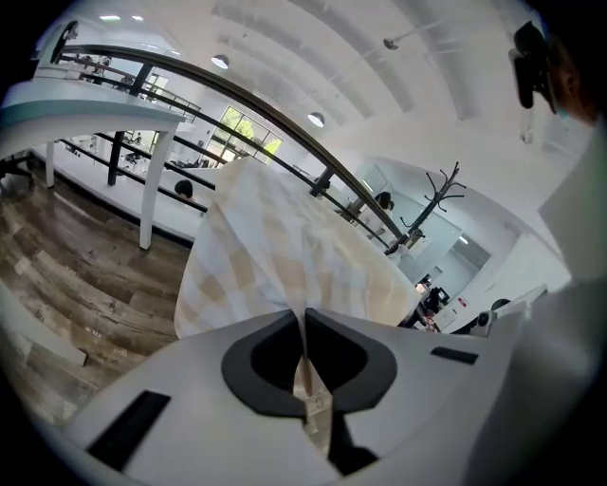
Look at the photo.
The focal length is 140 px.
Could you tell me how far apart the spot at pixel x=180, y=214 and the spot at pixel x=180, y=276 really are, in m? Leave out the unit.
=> 0.53
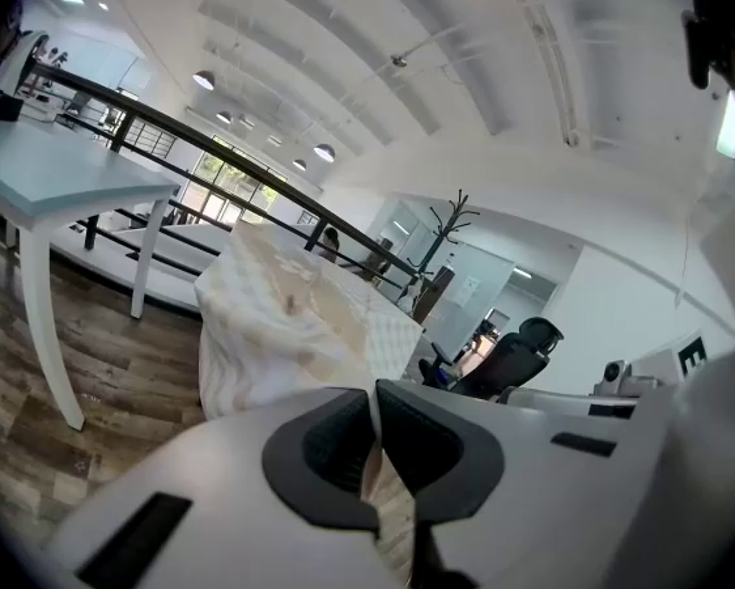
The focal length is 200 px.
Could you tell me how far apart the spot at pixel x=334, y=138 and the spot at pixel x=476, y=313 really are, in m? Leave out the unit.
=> 6.06
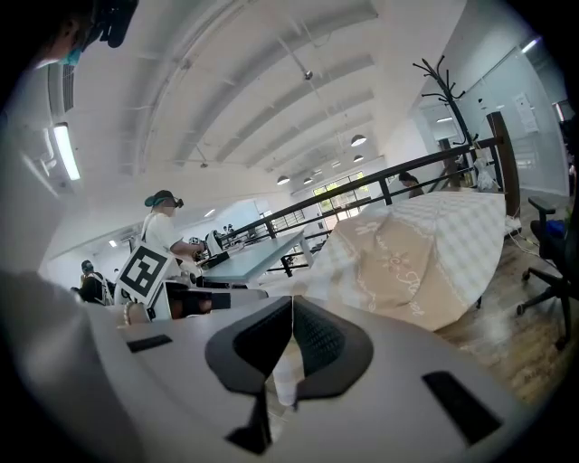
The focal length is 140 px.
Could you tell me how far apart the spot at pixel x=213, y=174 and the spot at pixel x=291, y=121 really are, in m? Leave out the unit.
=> 3.17
